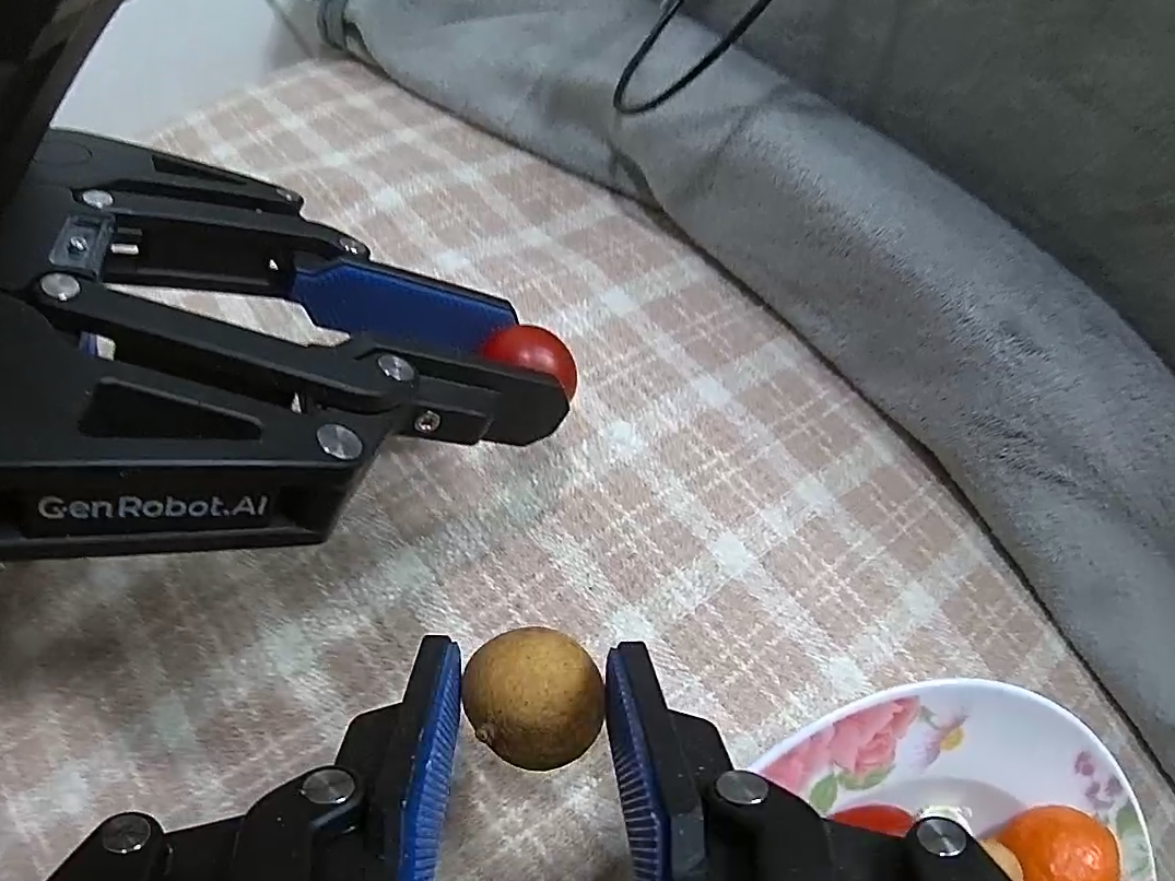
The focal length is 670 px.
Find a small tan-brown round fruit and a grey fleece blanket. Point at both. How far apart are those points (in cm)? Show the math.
Small tan-brown round fruit: at (535, 694), depth ≈ 11.6 cm
Grey fleece blanket: at (966, 43), depth ≈ 15.5 cm
Difference in the image plane ≈ 24.1 cm
Depth difference = 15.5 − 11.6 = 3.9 cm
Straight-line distance = √(difference in the image plane² + depth difference²) = √(24.1² + 3.9²) = 24.4 cm
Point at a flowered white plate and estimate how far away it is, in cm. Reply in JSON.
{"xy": [966, 748], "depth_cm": 14.0}
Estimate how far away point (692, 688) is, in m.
0.174
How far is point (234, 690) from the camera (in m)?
0.165
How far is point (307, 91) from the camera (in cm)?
31.6
